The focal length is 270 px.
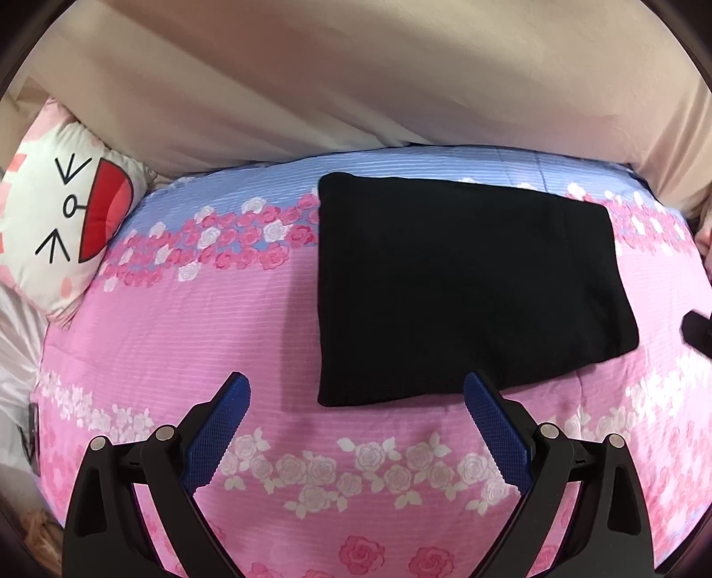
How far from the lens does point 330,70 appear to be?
209 mm

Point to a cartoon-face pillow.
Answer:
[67, 231]

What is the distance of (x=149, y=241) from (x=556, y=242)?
0.542 m

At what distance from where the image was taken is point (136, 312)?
279 millimetres

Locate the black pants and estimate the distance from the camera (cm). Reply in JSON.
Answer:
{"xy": [467, 285], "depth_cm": 19.5}

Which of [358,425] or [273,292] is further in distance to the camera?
[273,292]

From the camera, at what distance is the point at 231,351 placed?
0.786 ft

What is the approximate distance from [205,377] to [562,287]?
333 millimetres

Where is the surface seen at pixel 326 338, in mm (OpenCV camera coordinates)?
(-21, 27, 185)

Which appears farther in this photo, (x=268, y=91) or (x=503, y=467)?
(x=268, y=91)

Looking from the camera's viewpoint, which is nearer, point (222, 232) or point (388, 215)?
point (388, 215)

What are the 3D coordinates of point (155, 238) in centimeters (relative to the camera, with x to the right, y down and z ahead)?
(-32.2, -9.6, 34.8)

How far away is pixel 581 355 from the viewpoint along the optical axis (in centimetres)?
16.1

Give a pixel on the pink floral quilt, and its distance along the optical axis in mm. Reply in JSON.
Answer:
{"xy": [223, 329], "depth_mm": 252}

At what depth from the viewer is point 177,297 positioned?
282 millimetres

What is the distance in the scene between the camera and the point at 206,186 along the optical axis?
384 millimetres

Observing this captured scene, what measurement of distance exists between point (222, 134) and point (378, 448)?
0.417 m

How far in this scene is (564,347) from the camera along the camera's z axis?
16.7cm

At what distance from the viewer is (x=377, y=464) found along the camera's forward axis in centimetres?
18.0

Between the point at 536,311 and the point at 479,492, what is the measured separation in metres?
0.148
